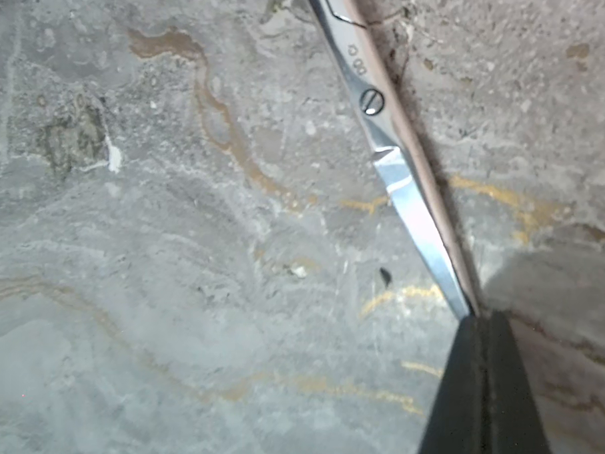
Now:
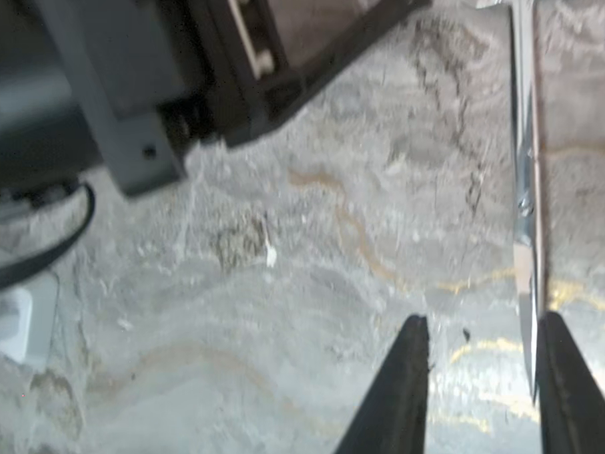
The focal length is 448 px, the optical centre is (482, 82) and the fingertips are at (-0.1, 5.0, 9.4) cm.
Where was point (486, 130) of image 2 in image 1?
out of view
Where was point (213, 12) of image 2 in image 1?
out of view
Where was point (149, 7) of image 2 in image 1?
out of view
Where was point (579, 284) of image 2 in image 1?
[565, 203]
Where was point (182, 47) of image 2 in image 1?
out of view
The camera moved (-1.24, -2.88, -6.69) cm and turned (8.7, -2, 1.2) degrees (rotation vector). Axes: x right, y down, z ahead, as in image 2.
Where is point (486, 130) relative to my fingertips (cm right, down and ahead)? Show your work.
In image 1: out of view, so can't triangulate
Estimated depth ≈ 16.9 cm
Right of the camera = (x - centre x) × depth / focal length = (486 - 482) × 16.9 / 448 = 0.2 cm
Down from the camera = (y - centre y) × depth / focal length = (130 - 82) × 16.9 / 448 = 1.8 cm
Offset = (right, down, depth) - fingertips = (0.2, 1.8, 16.9) - (-0.1, 5.0, 9.4) = (0.3, -3.2, 7.5) cm
If I closed now, would that point be between the fingertips? no
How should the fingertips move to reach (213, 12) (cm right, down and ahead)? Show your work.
In image 1: out of view, so can't triangulate
Estimated depth ≈ 12.5 cm
Right of the camera ≈ -7.5 cm
Down from the camera ≈ -1.8 cm
Offset = (right, down, depth) - fingertips = (-7.5, -1.8, 12.5) - (-0.1, 5.0, 9.4) = (-7.4, -6.8, 3.1) cm
If I closed now, would that point be between the fingertips? no
